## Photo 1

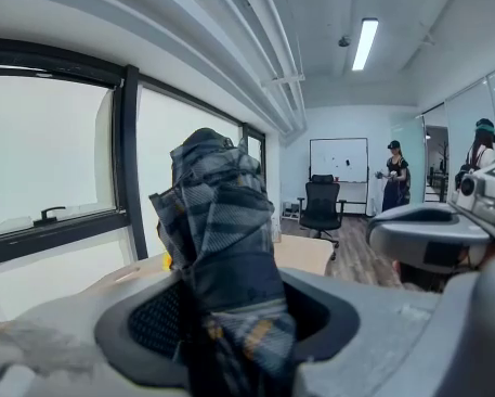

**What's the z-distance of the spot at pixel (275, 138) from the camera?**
2.70 metres

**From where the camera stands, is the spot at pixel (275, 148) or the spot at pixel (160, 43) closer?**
the spot at pixel (160, 43)

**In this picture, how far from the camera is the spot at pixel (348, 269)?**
1.65 metres

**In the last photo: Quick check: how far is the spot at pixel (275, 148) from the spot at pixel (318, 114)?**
1.27 metres

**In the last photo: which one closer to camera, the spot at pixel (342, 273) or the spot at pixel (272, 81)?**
the spot at pixel (272, 81)

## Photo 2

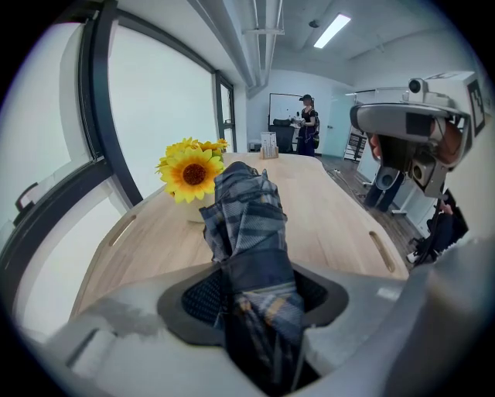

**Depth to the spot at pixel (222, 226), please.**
0.10 metres

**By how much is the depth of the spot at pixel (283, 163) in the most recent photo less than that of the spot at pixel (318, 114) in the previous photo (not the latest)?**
2.42 metres

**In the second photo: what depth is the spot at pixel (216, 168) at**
0.17 metres

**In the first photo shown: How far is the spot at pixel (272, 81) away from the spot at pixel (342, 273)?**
2.00 metres

